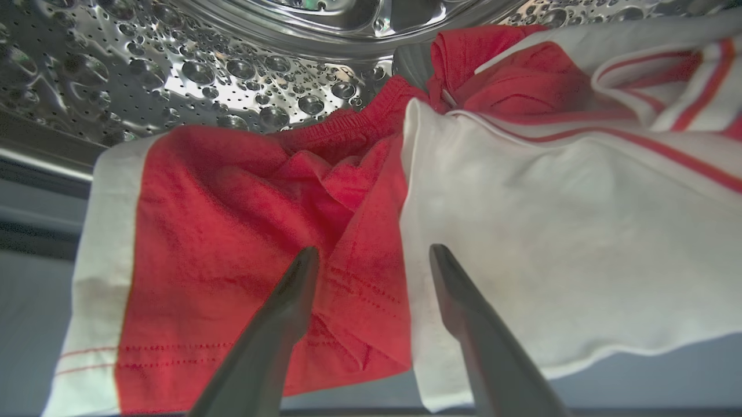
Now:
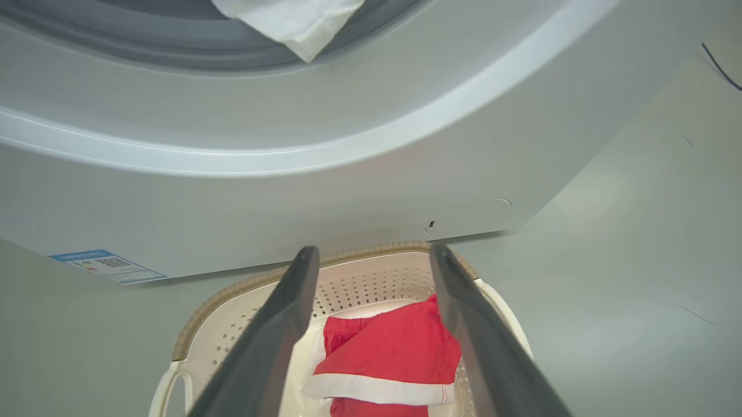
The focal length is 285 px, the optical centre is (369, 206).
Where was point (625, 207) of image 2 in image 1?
out of view
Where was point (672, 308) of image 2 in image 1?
out of view
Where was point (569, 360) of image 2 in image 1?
out of view
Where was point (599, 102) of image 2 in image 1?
out of view
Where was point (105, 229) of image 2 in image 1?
out of view
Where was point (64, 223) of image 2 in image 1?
out of view
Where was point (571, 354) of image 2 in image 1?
out of view
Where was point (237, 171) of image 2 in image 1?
out of view
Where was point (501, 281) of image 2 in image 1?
out of view
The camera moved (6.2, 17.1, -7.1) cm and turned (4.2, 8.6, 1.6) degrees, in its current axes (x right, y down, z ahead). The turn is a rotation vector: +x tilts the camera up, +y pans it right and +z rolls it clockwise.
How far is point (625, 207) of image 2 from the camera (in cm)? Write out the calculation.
Match in image 1: out of view, so can't triangulate
Depth by eye ≈ 43.9 cm
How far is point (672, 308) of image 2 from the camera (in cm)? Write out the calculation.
Match in image 1: out of view, so can't triangulate
Depth by eye ≈ 36.1 cm
